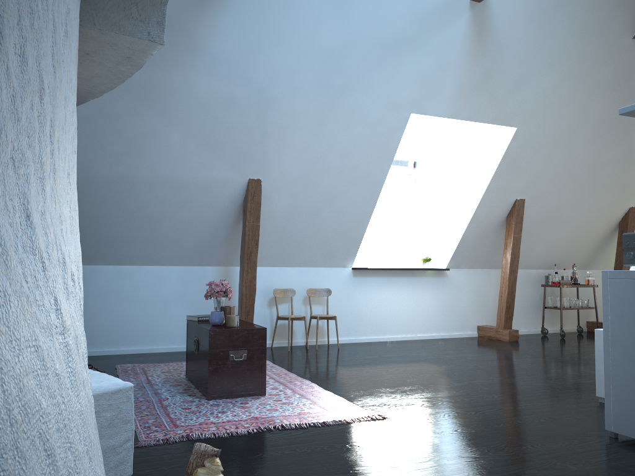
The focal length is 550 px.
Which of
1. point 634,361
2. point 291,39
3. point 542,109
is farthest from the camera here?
point 542,109

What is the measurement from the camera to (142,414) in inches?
135

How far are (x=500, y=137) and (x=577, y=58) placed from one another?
3.84ft

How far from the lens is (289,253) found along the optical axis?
6567mm

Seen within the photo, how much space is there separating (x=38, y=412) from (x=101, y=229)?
218 inches

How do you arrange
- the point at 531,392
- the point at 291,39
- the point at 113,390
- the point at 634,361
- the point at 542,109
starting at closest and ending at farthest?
the point at 113,390 → the point at 634,361 → the point at 531,392 → the point at 291,39 → the point at 542,109

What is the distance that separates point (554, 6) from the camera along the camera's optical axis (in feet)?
18.2

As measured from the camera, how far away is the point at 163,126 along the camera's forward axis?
5.12 meters

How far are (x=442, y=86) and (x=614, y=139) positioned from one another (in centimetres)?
280

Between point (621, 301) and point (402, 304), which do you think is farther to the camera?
point (402, 304)

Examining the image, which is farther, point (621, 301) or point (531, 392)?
point (531, 392)

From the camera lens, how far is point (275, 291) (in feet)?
21.2

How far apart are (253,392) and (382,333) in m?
3.45

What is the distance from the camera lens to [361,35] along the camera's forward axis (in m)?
5.14

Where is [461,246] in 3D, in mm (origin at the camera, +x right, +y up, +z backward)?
(1934, -121, -7407)

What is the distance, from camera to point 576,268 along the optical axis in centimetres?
785

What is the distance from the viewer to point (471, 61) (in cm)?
566

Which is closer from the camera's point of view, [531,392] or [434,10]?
[531,392]

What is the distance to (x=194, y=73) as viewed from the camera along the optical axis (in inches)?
193

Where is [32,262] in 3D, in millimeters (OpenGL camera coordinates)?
(-276, -24, -533)

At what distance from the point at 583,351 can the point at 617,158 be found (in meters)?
2.68

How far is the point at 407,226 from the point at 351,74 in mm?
18835

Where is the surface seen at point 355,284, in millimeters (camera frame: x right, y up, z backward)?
(480, -599, -7036)
